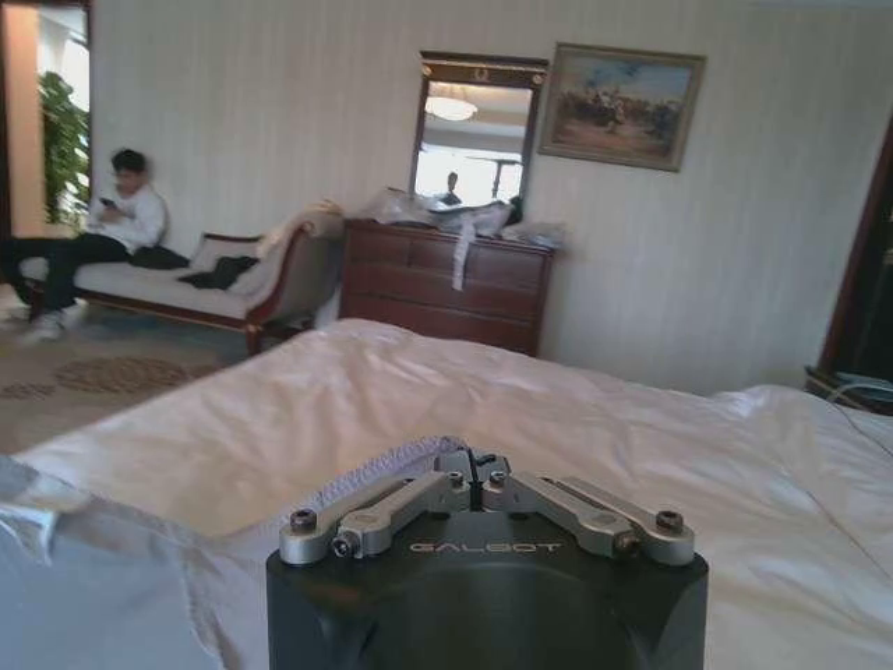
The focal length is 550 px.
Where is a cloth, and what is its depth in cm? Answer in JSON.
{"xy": [141, 229], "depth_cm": 372.8}
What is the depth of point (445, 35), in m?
3.241
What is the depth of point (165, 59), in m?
3.664
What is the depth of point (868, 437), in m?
1.002
